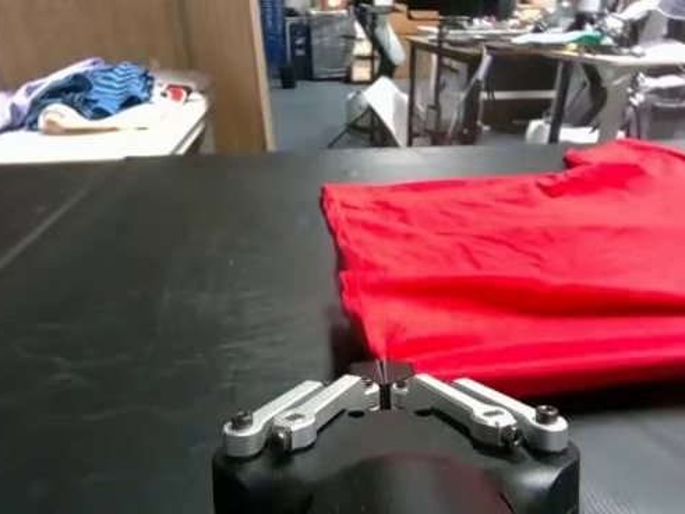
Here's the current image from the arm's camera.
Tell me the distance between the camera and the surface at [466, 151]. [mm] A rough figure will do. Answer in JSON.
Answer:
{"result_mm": 599}
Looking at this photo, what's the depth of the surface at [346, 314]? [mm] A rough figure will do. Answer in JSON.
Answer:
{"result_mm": 284}
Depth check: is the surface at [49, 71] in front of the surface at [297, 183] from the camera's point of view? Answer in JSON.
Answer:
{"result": false}
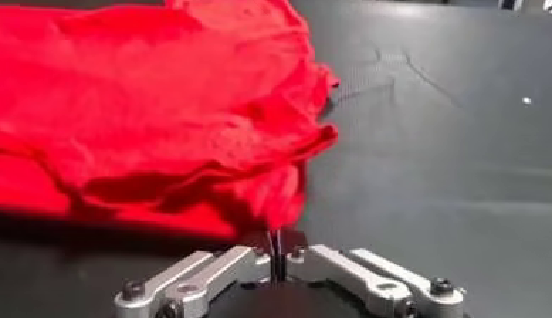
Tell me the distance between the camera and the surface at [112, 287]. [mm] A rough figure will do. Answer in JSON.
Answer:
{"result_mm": 229}
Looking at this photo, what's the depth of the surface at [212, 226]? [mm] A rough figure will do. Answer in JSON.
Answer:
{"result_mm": 251}
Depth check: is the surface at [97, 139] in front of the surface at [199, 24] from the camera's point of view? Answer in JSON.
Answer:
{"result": true}
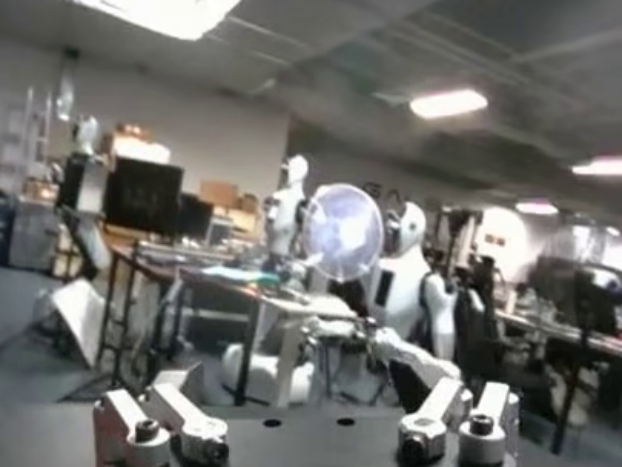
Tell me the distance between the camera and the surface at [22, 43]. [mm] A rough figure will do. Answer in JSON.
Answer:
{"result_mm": 6427}
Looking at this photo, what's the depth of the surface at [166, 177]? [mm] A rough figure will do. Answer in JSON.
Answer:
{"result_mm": 2206}
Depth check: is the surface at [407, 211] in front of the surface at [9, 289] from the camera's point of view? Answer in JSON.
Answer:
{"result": true}
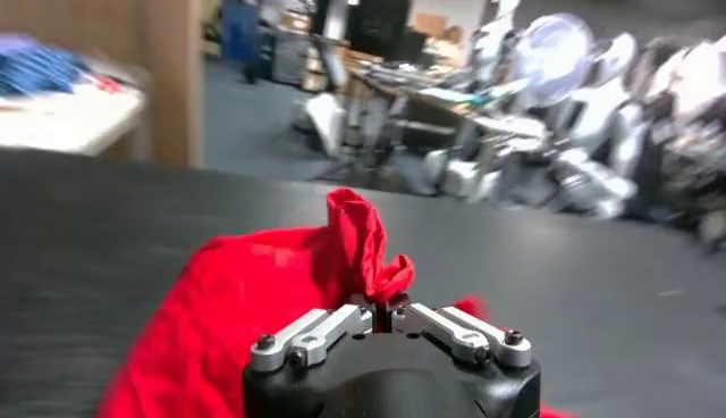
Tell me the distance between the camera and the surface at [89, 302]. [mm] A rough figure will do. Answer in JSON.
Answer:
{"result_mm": 296}
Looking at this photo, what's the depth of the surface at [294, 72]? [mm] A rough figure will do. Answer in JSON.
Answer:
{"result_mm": 5728}
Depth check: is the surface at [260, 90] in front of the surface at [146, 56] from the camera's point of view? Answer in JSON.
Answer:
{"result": false}
